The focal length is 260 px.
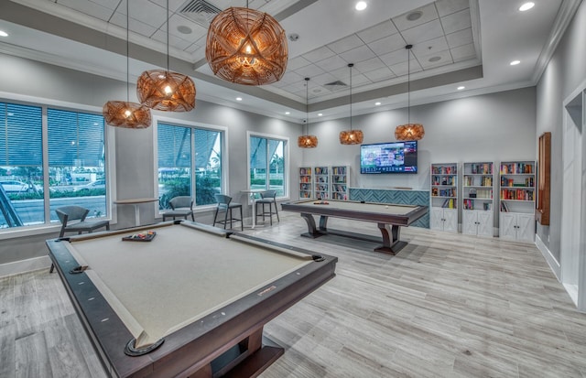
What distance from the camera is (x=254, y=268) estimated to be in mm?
1644

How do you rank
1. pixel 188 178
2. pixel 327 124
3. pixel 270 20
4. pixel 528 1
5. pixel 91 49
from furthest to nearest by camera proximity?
pixel 327 124, pixel 188 178, pixel 91 49, pixel 528 1, pixel 270 20

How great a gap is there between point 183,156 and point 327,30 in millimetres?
4072

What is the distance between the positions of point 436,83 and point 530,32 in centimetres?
216

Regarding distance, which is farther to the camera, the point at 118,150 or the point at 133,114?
the point at 118,150

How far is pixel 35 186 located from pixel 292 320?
4.43 metres

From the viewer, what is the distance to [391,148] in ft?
23.0

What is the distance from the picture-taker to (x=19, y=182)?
12.6ft

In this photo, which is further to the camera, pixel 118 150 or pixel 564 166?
pixel 118 150

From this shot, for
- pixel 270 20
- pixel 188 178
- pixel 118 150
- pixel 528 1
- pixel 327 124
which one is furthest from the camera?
pixel 327 124

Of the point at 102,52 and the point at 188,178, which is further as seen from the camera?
the point at 188,178

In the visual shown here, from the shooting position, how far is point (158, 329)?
1.02m

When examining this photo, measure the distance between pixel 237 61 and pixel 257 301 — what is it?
1653mm

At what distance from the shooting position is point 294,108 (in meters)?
7.34

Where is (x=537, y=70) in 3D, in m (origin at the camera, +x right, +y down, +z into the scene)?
(4.33, -2.09, 4.55)

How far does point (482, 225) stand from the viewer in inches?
219

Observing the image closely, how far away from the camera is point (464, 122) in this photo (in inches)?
238

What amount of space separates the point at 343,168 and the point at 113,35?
6204 millimetres

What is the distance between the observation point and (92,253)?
207 centimetres

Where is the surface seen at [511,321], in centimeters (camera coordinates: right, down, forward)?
(208, 126, 245)

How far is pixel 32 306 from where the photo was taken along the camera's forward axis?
9.18ft

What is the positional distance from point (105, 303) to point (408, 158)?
6.92 m

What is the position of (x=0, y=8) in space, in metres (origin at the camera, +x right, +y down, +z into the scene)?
(-3.38, -2.08, 2.97)
